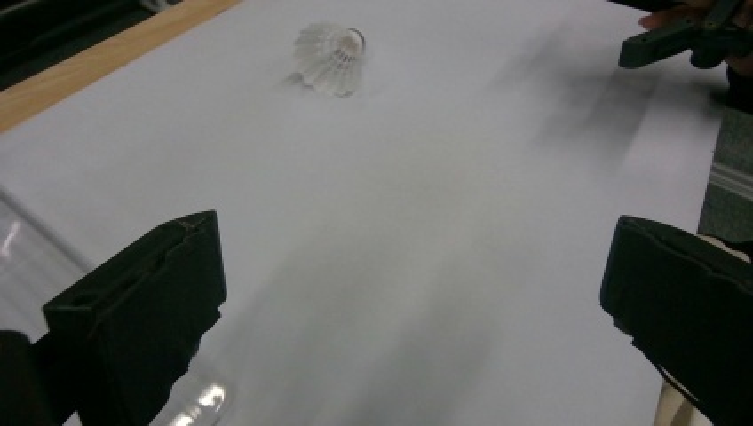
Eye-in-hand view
Query: Width across the white shuttlecock at x=331, y=45, please.
Result: Looks like 2.6 in.
Query: What's the distance from my viewpoint to the white shuttlecock at x=331, y=45?
Result: Somewhere near 14.4 in.
